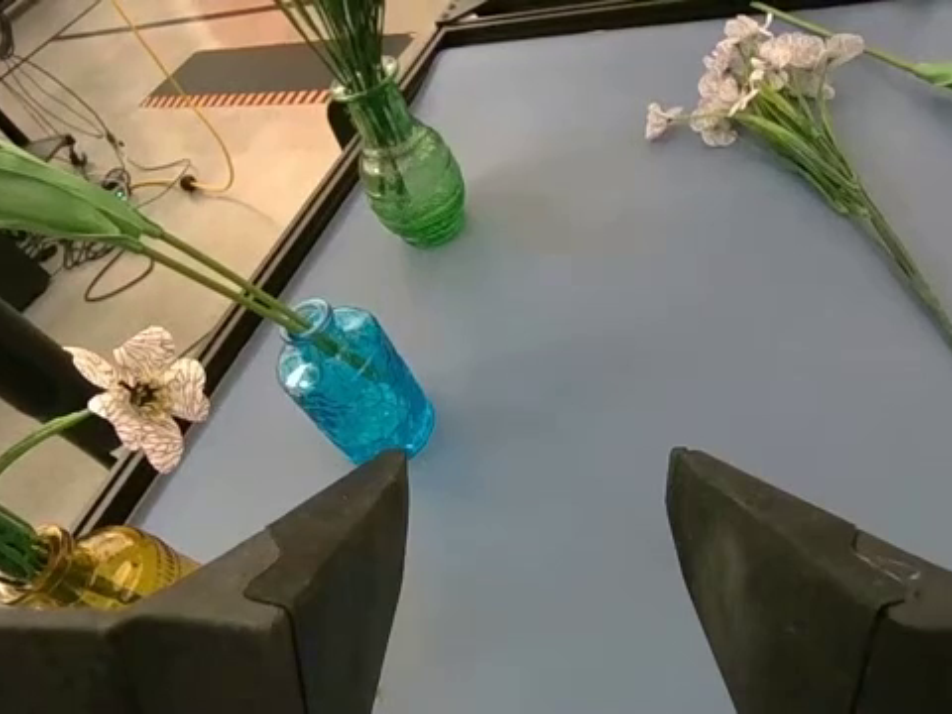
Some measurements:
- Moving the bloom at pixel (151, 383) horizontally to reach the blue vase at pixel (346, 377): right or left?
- Right.
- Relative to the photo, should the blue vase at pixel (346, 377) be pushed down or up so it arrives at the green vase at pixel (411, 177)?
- Up.
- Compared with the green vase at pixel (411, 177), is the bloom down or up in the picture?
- Down.
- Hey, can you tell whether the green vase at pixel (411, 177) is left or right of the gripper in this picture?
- Left.
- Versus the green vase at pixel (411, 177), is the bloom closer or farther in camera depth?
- Closer.
